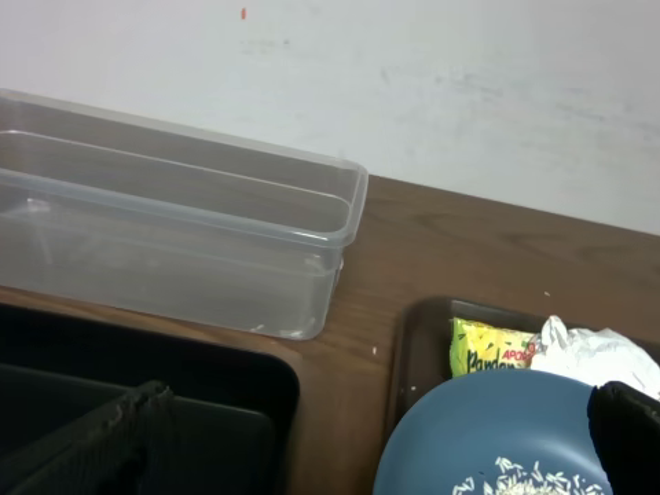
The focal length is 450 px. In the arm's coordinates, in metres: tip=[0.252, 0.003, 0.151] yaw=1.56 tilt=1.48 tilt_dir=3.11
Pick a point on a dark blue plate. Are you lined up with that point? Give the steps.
Dark blue plate: at (499, 413)
Going straight down, the gripper lands: below the picture
Gap right in the picture ≈ 0.107 m
Gap up in the picture ≈ 0.122 m
Picture right, in the arm's axes = (cos(yaw), sin(yaw)) = (cos(1.56), sin(1.56)) = (0.011, 1.000)
Picture up, in the arm's axes = (-sin(yaw), cos(yaw)) = (-1.000, 0.011)
Move = gap right × picture right + gap up × picture up = 0.107 × (0.011, 1.000) + 0.122 × (-1.000, 0.011) = (-0.121, 0.108) m
Target = tip + move = (0.252, 0.003) + (-0.121, 0.108) = (0.131, 0.111) m
Distance to move = √((-0.121)² + 0.108²) = 0.162 m
Lined up (within 0.02 m)? 0.162 ≥ 0.02, so no
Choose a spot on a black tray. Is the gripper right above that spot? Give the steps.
Black tray: at (36, 365)
Going straight down, the gripper lands: below the picture
Gap right in the picture ≈ -0.177 m
Gap up in the picture ≈ 0.126 m
Picture right, in the arm's axes = (cos(yaw), sin(yaw)) = (cos(1.56), sin(1.56)) = (0.011, 1.000)
Picture up, in the arm's axes = (-sin(yaw), cos(yaw)) = (-1.000, 0.011)
Move = gap right × picture right + gap up × picture up = -0.177 × (0.011, 1.000) + 0.126 × (-1.000, 0.011) = (-0.128, -0.176) m
Target = tip + move = (0.252, 0.003) + (-0.128, -0.176) = (0.124, -0.173) m
Distance to move = √((-0.128)² + (-0.176)²) = 0.218 m
Lined up (within 0.02 m)? 0.218 ≥ 0.02, so no
